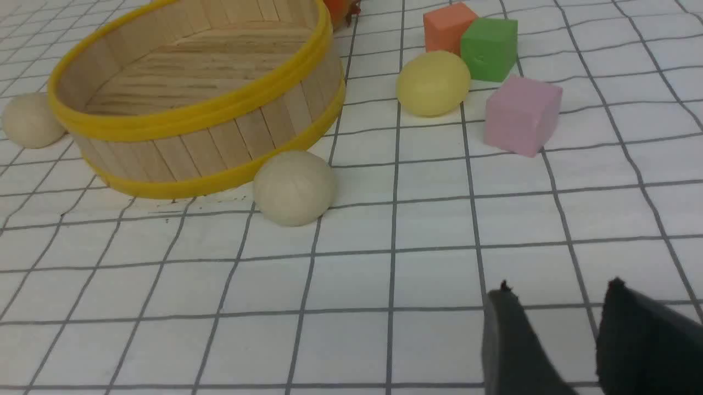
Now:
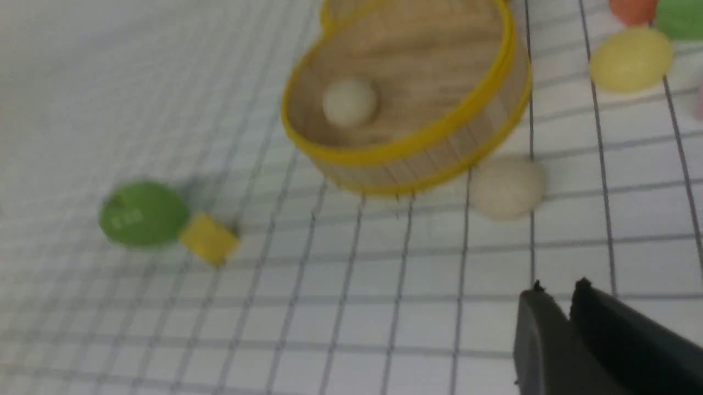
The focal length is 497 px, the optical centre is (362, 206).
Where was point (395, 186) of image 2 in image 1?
[169, 180]
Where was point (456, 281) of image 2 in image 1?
[218, 292]
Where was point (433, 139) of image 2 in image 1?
[216, 120]
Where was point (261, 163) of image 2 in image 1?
[20, 158]
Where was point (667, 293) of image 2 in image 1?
[445, 305]
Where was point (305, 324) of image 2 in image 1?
[4, 346]
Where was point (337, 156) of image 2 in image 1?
[96, 129]
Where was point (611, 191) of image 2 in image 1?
[401, 202]
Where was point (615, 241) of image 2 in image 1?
[399, 251]
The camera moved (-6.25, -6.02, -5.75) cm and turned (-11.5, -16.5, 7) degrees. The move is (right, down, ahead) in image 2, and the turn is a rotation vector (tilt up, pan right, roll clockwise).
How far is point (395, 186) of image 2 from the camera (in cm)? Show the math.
In image 1: (169, 180)
Lens distortion: small
With the camera's turn undone = (169, 180) rotated by (11.5, 16.5, -7) degrees = (311, 97)
Disparity in y = 97 - 186 = -89 px
Pixels from centre = 97 - 206 = -109 px
Depth = (focal length * move down - pixels from centre * move ahead) / disparity = (497 * (-6.02) - (-109) * (-5.75)) / (-89) = (-2991.94 - 626.75) / (-89) = -3618.69 / (-89) = 40.7 cm
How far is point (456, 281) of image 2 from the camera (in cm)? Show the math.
In image 1: (218, 292)
Lens distortion: small
With the camera's turn undone = (218, 292) rotated by (11.5, 16.5, -7) degrees = (371, 197)
Disparity in x = 371 - 456 = -85 px
Pixels from centre = 371 - 362 = 9 px
Depth = (focal length * move right - pixels from centre * move ahead) / disparity = (497 * (-6.25) - 9 * (-5.75)) / (-85) = (-3106.25 - (-51.75)) / (-85) = -3054.5 / (-85) = 35.9 cm
